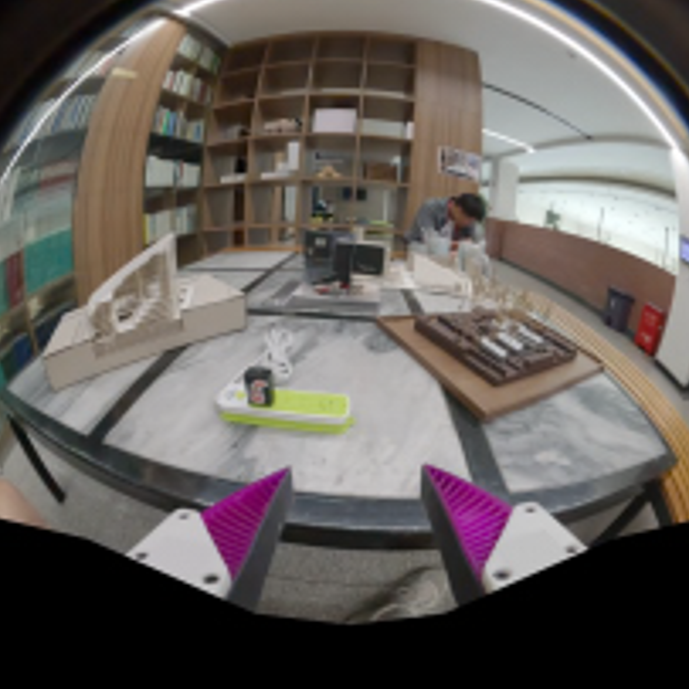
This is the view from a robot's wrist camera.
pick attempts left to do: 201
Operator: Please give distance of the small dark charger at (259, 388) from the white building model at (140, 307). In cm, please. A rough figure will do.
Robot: 42
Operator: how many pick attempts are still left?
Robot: there are 201 pick attempts left.
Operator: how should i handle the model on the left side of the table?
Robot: lift it by its solid base with steady support and avoid squeezing the thin upright parts.
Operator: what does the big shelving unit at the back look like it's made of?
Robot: wood or wood veneer
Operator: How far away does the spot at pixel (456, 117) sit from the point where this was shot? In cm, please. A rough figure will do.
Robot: 218
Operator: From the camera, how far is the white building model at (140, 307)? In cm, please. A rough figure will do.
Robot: 56
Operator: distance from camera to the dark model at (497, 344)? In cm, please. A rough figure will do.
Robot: 62
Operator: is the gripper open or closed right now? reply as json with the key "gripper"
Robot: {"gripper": "open"}
